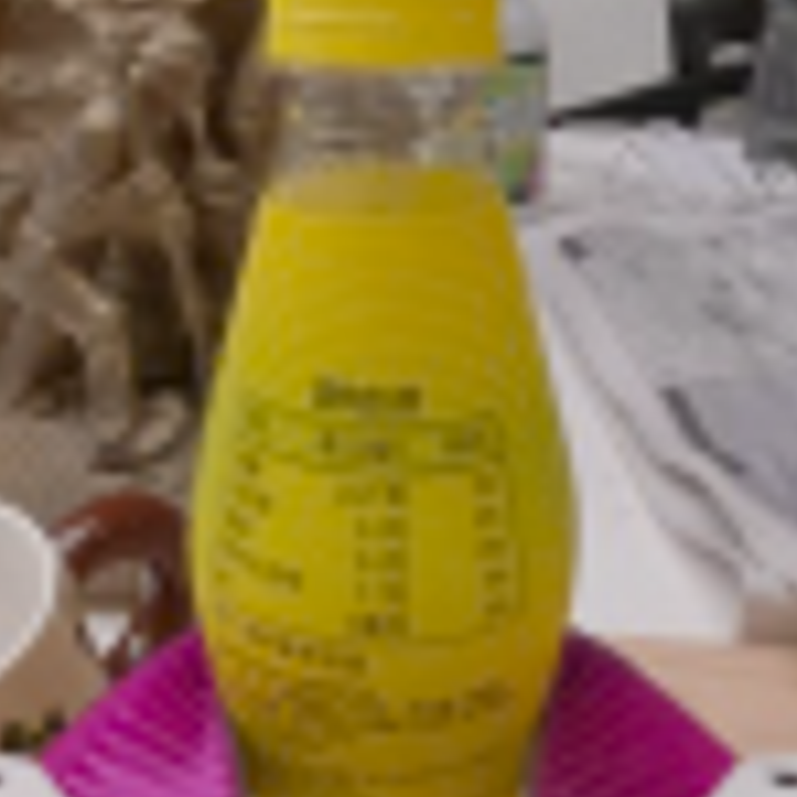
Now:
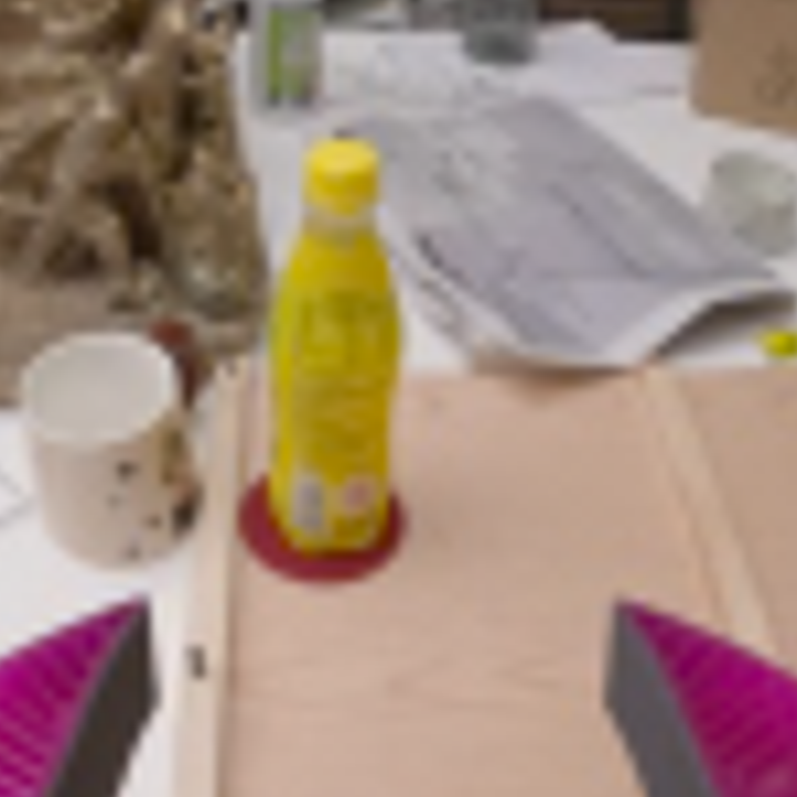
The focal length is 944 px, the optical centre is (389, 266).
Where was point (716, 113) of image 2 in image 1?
out of view
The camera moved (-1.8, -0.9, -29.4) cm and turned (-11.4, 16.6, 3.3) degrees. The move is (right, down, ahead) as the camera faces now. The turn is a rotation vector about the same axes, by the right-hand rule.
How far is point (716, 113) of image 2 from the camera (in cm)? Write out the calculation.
Match in image 1: out of view, so can't triangulate
Estimated depth ~ 97.9 cm
